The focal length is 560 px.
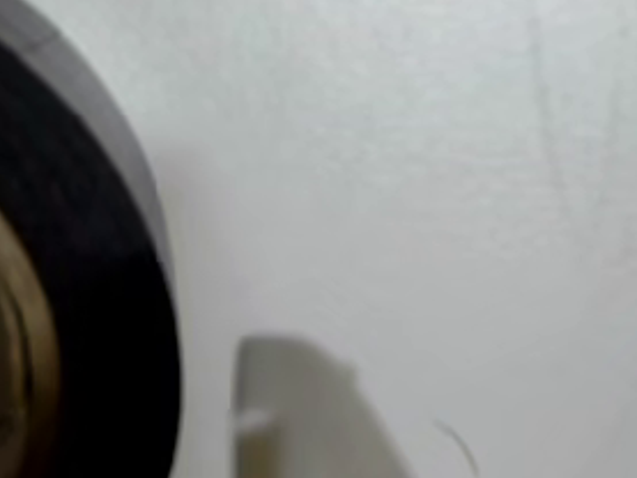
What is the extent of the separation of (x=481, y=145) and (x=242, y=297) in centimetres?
6.7

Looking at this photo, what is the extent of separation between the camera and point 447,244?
0.499 feet

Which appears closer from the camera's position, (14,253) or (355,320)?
(14,253)

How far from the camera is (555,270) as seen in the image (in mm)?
161

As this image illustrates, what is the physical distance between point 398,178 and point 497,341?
0.154ft

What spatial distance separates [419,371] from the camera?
15.3 centimetres

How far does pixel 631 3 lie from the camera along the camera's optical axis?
15.3 centimetres

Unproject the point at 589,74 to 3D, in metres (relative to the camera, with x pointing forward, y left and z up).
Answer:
(0.154, -0.059, 0.038)

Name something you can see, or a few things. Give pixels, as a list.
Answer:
- black tape roll (90, 251)

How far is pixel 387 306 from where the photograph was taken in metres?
0.149

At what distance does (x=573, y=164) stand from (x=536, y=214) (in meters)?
0.014

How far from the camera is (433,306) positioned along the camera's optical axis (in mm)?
153

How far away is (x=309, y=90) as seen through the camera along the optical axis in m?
0.135

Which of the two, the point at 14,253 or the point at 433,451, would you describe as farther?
the point at 433,451

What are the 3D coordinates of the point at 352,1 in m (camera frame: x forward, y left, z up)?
(0.135, -0.007, 0.053)

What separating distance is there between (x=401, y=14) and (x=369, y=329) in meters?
0.074

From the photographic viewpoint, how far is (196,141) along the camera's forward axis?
12.8 centimetres
